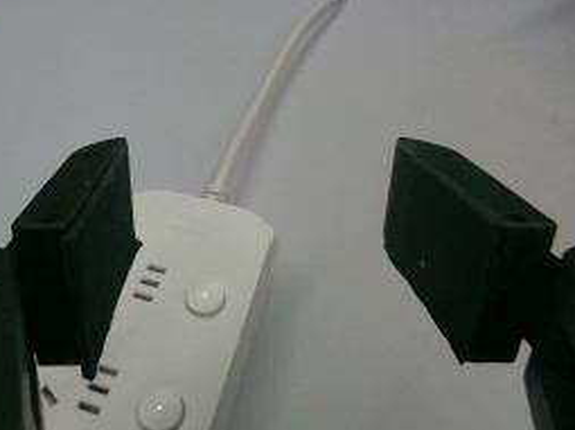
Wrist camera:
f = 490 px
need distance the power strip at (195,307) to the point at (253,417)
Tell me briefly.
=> They're about 4.7 cm apart.
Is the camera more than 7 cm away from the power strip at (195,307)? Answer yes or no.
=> Yes.
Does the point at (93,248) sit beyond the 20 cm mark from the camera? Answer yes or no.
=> No.
